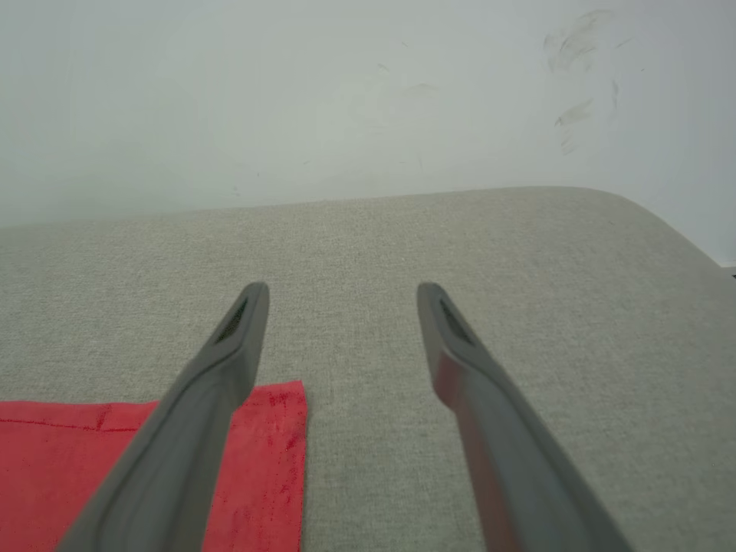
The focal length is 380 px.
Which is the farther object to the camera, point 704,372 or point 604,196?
point 604,196

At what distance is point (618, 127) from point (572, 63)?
0.126 m

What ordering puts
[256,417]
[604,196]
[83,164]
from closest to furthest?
[256,417], [604,196], [83,164]

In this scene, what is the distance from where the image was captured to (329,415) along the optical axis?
196mm

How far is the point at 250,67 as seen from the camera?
1.461ft

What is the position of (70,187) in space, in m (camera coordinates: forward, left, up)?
(0.511, 0.441, 0.132)

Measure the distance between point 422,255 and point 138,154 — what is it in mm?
439

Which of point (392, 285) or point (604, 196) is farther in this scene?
point (604, 196)

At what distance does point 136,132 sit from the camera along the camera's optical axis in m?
0.475

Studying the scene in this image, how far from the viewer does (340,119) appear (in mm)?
496

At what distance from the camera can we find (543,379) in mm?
217

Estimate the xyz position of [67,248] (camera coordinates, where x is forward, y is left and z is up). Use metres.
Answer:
(0.327, 0.283, 0.026)

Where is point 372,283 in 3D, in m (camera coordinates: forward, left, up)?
(0.277, -0.003, -0.005)

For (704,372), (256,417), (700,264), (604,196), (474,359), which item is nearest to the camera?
(474,359)

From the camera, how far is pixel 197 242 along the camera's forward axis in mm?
328

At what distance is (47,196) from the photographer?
1.695ft

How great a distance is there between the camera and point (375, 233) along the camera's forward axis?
33.2cm

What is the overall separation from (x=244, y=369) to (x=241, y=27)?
0.474m

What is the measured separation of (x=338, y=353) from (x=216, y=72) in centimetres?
40.7

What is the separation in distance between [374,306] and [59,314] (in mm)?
229

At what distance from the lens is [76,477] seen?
0.165 m

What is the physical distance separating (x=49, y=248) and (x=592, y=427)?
0.450 meters

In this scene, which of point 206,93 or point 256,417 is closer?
point 256,417
